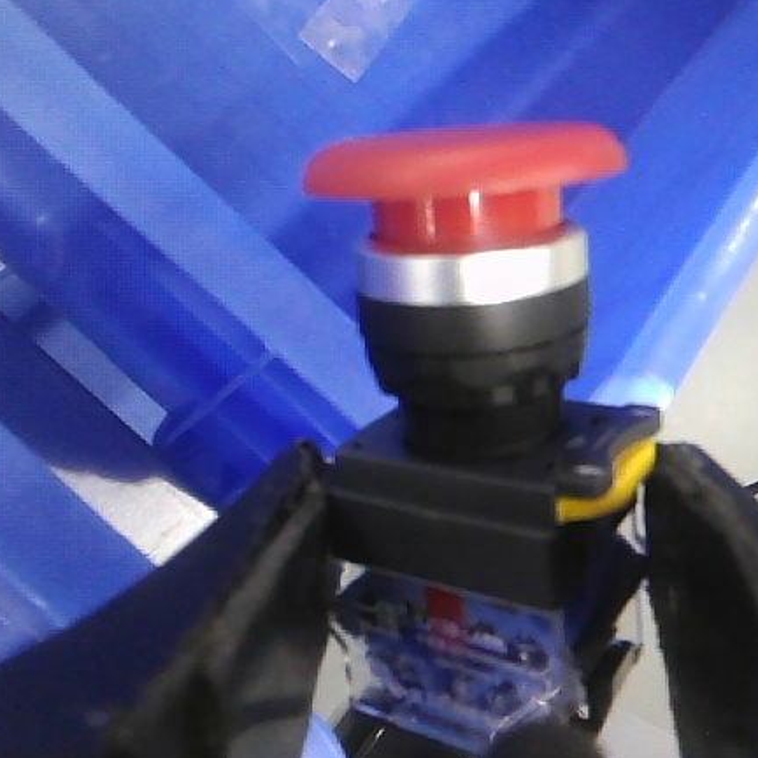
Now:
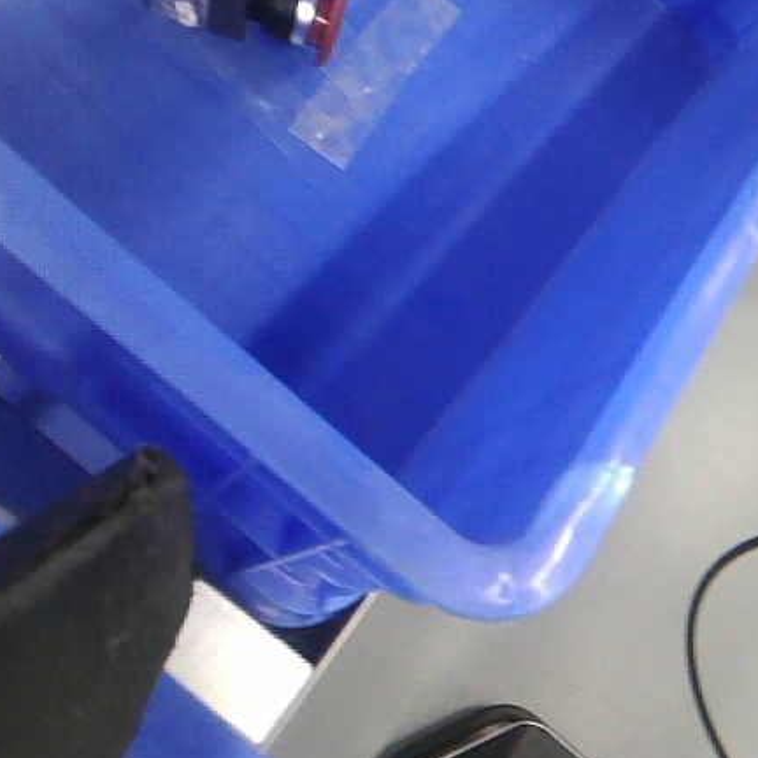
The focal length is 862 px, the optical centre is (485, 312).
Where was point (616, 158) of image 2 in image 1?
[640, 86]
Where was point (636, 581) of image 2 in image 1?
hidden
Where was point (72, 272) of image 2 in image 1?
[70, 137]
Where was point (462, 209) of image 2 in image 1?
hidden
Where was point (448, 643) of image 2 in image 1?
hidden
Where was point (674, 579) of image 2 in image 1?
hidden
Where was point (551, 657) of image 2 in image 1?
hidden
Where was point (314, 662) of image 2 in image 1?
hidden
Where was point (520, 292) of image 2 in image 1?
hidden
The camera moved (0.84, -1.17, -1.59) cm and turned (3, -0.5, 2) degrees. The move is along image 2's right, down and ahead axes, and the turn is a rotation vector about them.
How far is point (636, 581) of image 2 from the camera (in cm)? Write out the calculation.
Match in image 1: hidden, so can't triangulate
Depth ≈ 112.4 cm
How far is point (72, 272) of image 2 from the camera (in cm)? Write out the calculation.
Match in image 1: (70, 137)
Lens distortion: small
Corrected for the turn = (70, 137) rotated by (-3, 0.5, -2) degrees = (78, 198)
Parallax in y = 198 − 272 = -74 px
Pixels from centre = 198 − 312 = -114 px
Depth = (focal length × move down − pixels from centre × move ahead) / parallax = (862 × (-1.17) − (-114) × (-1.59)) / (-74) = (-1008.54 − 181.26) / (-74) = -1189.8 / (-74) = 16.1 cm
